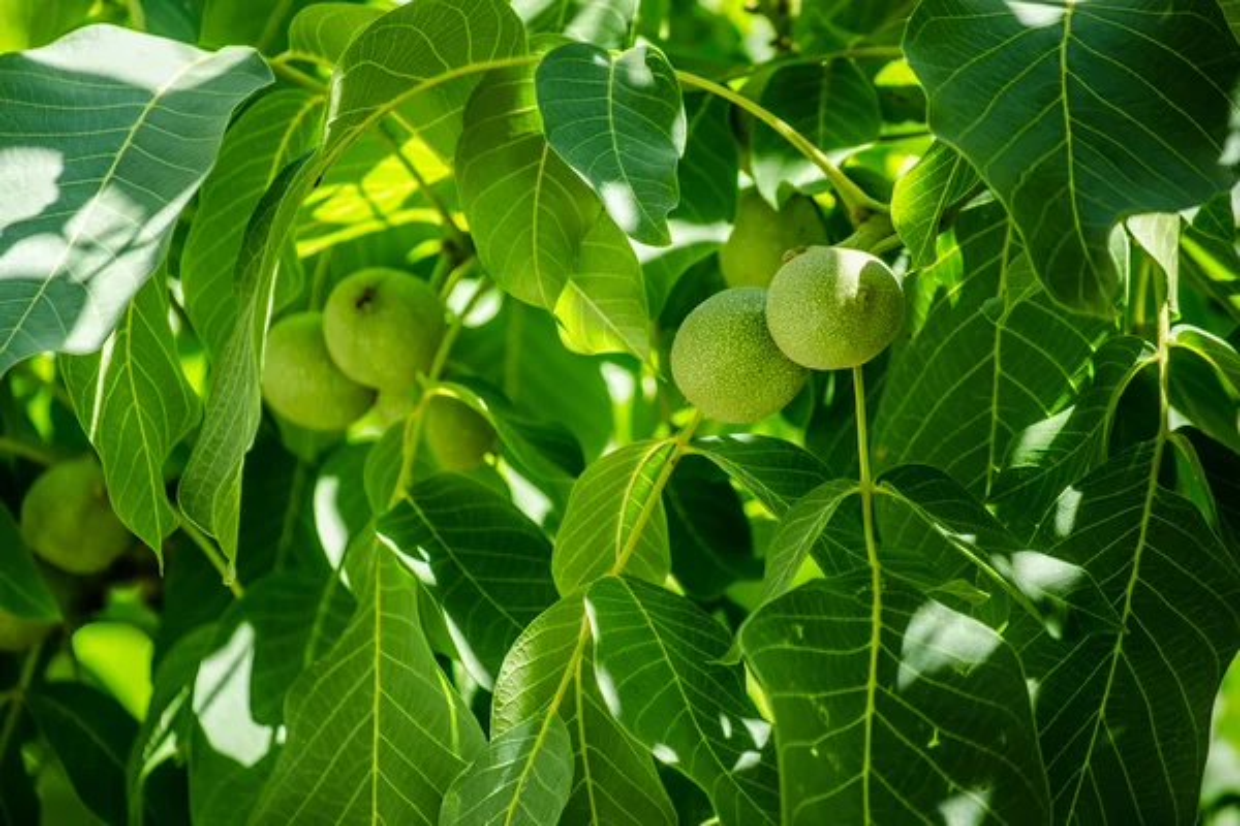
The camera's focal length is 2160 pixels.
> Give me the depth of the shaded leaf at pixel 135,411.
74.4 cm
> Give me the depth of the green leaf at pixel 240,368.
68.6 cm
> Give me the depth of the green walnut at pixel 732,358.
74.3 cm
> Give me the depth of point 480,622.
81.3 cm
